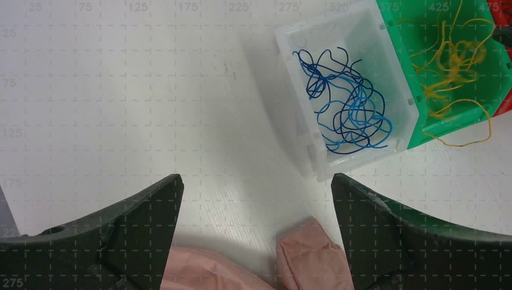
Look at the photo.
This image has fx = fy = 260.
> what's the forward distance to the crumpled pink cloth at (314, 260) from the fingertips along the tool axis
17 mm
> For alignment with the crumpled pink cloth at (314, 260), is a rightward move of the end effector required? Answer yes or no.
yes
